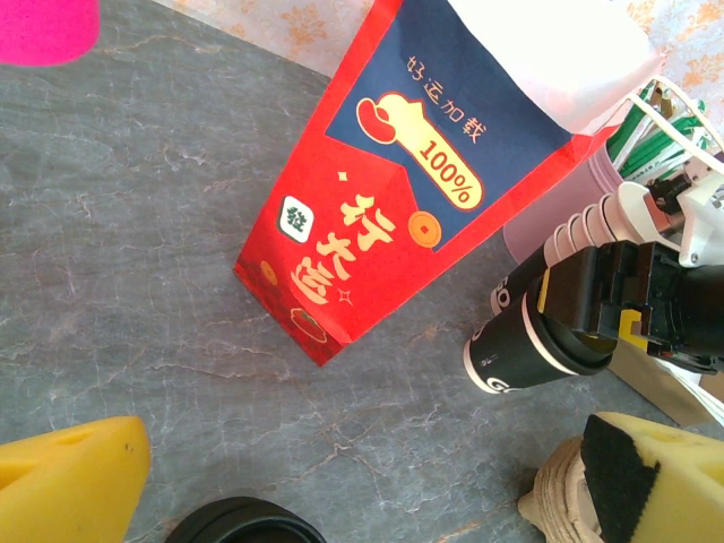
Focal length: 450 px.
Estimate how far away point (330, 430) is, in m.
0.343
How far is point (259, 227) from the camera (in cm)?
31.7
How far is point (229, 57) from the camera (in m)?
0.510
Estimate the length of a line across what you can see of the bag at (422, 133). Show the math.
True size ≈ 10.8 cm
Opposite edges: (350, 49), (501, 224)
Apparent size = √((501 - 350)² + (224 - 49)²) = 231 px
